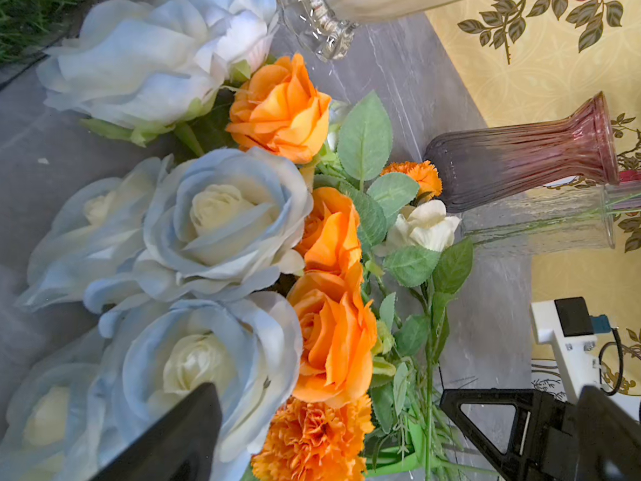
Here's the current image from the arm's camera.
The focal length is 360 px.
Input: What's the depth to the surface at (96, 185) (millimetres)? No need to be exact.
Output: approx. 194 mm
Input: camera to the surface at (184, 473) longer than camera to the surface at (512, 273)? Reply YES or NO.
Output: NO
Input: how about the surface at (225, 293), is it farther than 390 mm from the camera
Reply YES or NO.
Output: NO
